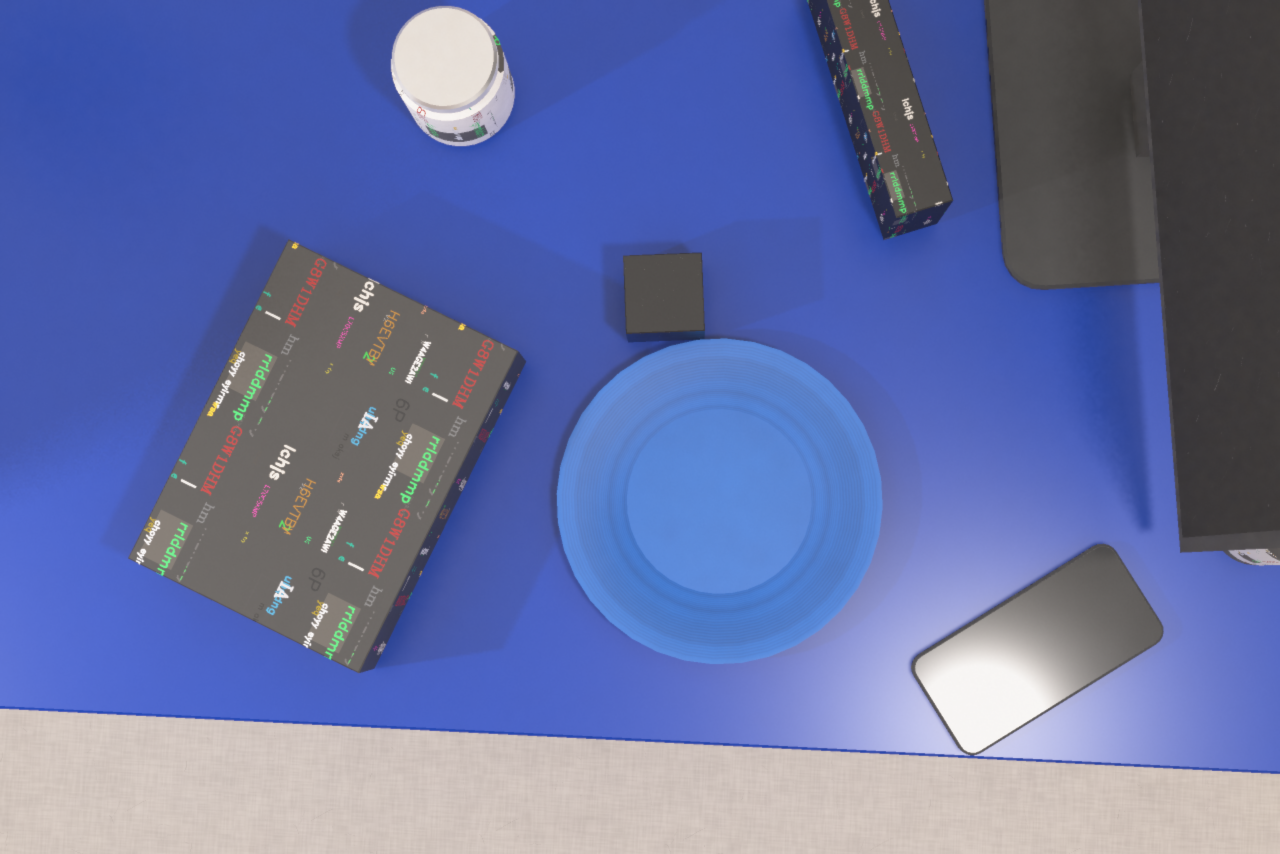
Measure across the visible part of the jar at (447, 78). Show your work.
Actual size ≈ 6.8 cm
Endpoints: (406, 103), (500, 47)
Size in pixels = √((500 − 406)² + (103 − 47)²) = 109 px
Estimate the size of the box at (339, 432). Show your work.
Actual size ≈ 22.5 cm
Endpoints: (248, 618), (407, 297)
Size in pixels = √((407 − 248)² + (618 − 297)²) = 358 px
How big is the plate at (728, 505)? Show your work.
Actual size ≈ 21.0 cm
Endpoints: (574, 428), (864, 573)
Size in pixels = √((864 − 574)² + (573 − 428)²) = 324 px
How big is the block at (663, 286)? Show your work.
Actual size ≈ 5.5 cm
Endpoints: (662, 254), (665, 340)
Size in pixels = √((665 − 662)² + (340 − 254)²) = 86 px
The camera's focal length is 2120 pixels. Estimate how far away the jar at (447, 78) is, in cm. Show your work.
Depth = focal length × actual size / size in pixels = 2120 × 6.8 / 109 = 132.3 cm
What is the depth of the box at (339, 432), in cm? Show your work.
Depth = focal length × actual size / size in pixels = 2120 × 22.5 / 358 = 133.2 cm
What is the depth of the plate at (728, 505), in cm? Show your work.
Depth = focal length × actual size / size in pixels = 2120 × 21.0 / 324 = 137.4 cm
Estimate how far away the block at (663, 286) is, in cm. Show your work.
Depth = focal length × actual size / size in pixels = 2120 × 5.5 / 86 = 135.6 cm
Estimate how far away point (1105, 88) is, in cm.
139.0
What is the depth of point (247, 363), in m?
1.332
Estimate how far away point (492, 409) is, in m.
1.342
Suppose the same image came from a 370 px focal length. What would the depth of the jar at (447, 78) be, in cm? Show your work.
Depth = focal length × actual size / size in pixels = 370 × 6.8 / 109 = 23.1 cm
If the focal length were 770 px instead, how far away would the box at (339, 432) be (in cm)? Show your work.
Depth = focal length × actual size / size in pixels = 770 × 22.5 / 358 = 48.4 cm
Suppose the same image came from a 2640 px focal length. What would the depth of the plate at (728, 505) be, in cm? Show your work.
Depth = focal length × actual size / size in pixels = 2640 × 21.0 / 324 = 171.1 cm
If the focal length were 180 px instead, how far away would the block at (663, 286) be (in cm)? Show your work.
Depth = focal length × actual size / size in pixels = 180 × 5.5 / 86 = 11.5 cm
